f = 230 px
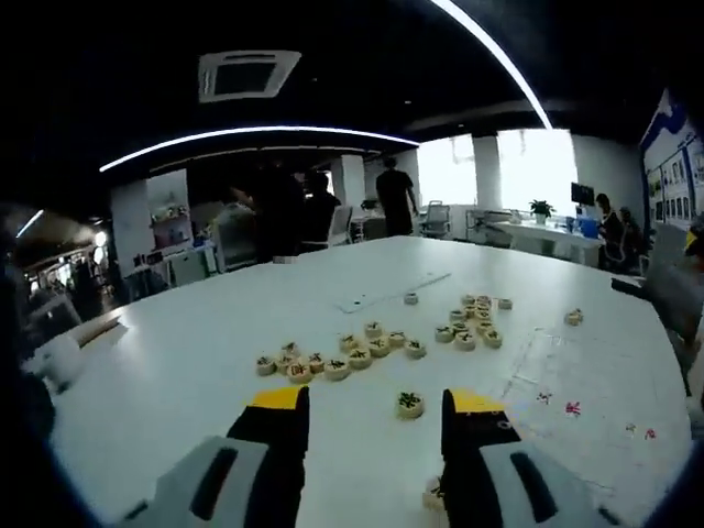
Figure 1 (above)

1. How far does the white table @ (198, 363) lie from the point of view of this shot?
About 25.2 cm.
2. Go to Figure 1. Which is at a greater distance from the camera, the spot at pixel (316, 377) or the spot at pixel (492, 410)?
The spot at pixel (316, 377).
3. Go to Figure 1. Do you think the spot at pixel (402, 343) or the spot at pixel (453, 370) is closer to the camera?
The spot at pixel (453, 370).
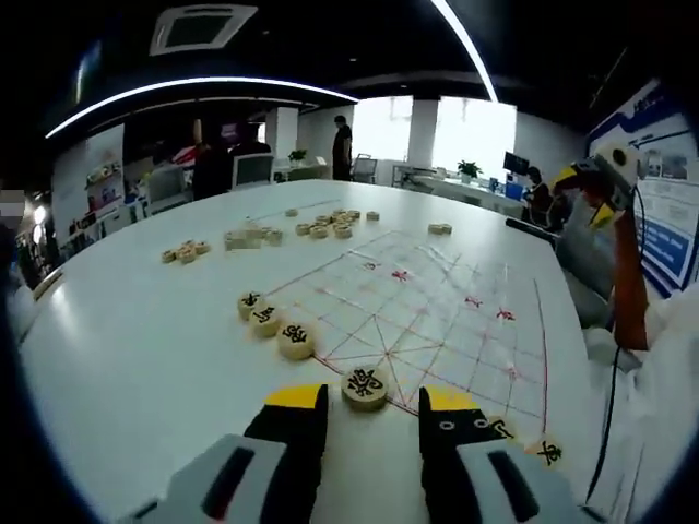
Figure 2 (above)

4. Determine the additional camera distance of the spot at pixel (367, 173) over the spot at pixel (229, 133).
About 203.9 cm.
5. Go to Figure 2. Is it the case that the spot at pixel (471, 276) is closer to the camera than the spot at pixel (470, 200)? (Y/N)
Y.
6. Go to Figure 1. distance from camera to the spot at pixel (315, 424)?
About 17.7 cm.
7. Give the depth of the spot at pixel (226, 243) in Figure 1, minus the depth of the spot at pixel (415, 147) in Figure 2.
-233.7 cm.
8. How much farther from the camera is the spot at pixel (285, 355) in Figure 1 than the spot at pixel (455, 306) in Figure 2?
5.4 cm.
